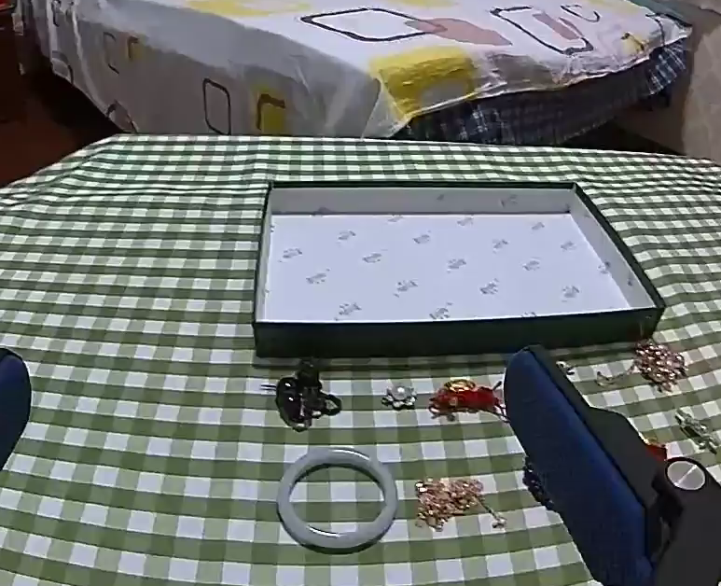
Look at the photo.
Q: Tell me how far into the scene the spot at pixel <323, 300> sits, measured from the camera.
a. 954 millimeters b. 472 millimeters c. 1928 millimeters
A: b
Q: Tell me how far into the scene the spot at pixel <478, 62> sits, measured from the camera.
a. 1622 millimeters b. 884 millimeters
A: b
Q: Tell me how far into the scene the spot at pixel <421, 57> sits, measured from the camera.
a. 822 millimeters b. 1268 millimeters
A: a
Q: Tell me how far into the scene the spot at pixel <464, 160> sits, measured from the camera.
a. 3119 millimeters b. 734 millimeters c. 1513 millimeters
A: b
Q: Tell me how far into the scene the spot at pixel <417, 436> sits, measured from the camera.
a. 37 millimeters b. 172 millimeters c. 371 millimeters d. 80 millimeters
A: c
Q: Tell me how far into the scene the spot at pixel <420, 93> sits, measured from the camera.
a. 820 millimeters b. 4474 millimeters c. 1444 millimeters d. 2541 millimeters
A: a
